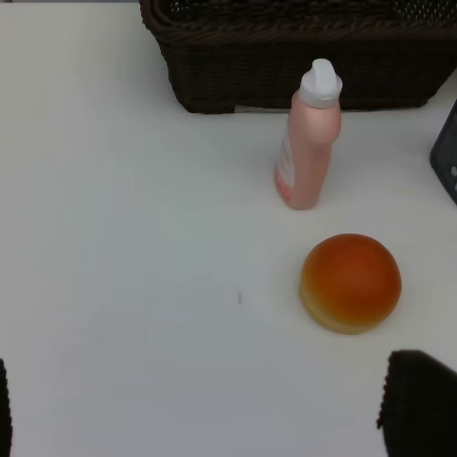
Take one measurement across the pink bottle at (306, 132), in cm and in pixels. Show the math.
True span ~ 3.5 cm
Endpoints: (288, 128), (334, 140)
Span in pixels = sqrt((334 - 288)**2 + (140 - 128)**2) = 48 px
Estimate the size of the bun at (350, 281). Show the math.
True span ~ 6.9 cm
Endpoints: (350, 234), (350, 333)
Span in pixels = 333 - 234 = 99 px
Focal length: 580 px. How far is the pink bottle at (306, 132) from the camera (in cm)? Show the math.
Depth = focal length * true span / span in pixels = 580 * 3.5 / 48 = 42.3 cm
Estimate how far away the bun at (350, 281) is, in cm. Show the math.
Depth = focal length * true span / span in pixels = 580 * 6.9 / 99 = 40.4 cm
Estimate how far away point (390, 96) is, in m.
0.523
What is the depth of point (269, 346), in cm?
41.1
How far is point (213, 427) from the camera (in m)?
0.378
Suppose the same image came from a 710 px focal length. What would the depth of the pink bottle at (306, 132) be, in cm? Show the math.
Depth = focal length * true span / span in pixels = 710 * 3.5 / 48 = 51.8 cm
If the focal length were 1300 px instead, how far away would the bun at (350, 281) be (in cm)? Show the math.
Depth = focal length * true span / span in pixels = 1300 * 6.9 / 99 = 90.6 cm
